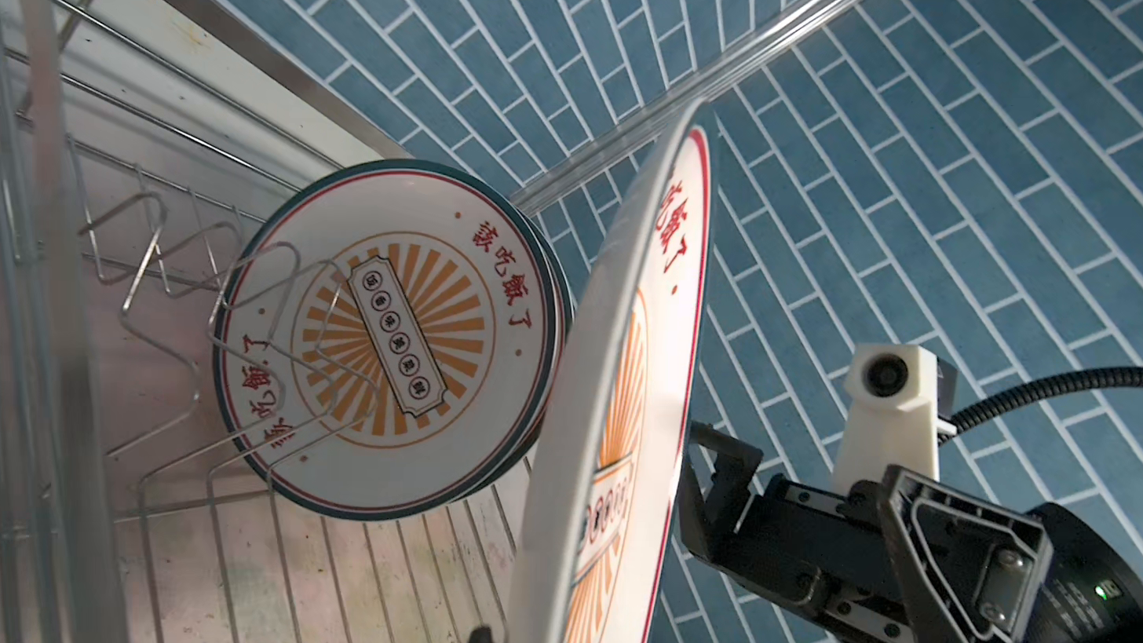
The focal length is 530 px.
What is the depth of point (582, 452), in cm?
7.2
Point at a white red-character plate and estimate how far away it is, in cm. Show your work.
Pixel: (389, 336)
Edges: (335, 515), (435, 164)
Apparent size = √((435 - 335)² + (515 - 164)²) = 365 px
Actual size ≈ 18.0 cm
Distance from the camera = focal length × actual size / apparent size = 530 × 18.0 / 365 = 26.1 cm
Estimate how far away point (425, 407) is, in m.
0.274
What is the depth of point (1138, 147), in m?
0.557
